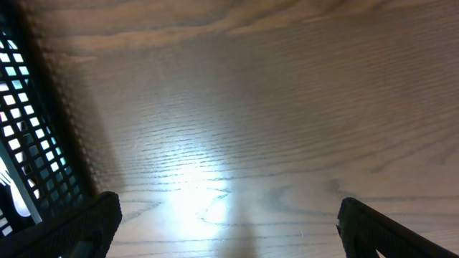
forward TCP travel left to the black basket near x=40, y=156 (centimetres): 11.8
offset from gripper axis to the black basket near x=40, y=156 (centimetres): left: 18.2, down: 4.7
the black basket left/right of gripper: left
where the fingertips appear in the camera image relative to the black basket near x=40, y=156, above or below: below
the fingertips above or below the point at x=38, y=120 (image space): below
